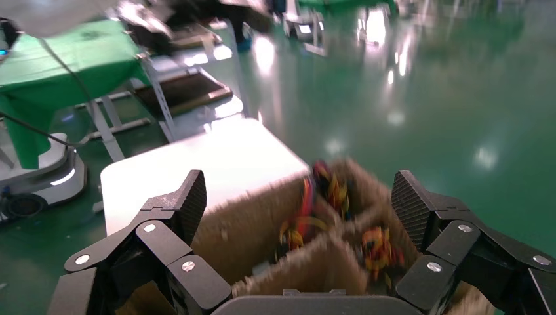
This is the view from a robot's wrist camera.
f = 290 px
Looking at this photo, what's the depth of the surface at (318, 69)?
I'd estimate 3.37 metres.
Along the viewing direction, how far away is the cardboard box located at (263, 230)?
It's about 0.45 metres away.
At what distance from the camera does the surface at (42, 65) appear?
Its depth is about 1.26 metres.
